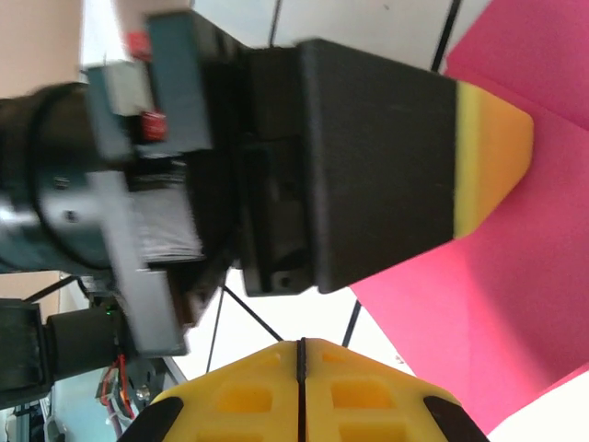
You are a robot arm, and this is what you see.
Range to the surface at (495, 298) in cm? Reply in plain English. The camera is separated from the surface at (495, 298) by 11.8 centimetres.
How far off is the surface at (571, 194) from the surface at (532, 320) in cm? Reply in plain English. The surface at (532, 320) and the surface at (571, 194) are 3.9 centimetres apart.
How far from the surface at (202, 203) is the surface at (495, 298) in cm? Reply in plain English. The distance of the surface at (495, 298) from the surface at (202, 203) is about 10.1 centimetres.
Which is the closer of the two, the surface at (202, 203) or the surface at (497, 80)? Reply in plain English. Measured from the camera, the closer of the surface at (202, 203) and the surface at (497, 80) is the surface at (202, 203).
